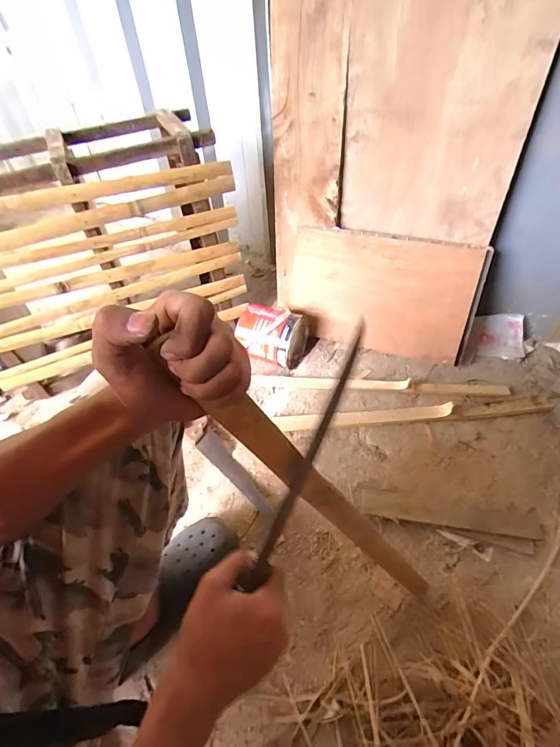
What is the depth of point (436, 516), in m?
0.750
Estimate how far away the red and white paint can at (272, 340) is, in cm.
106.8
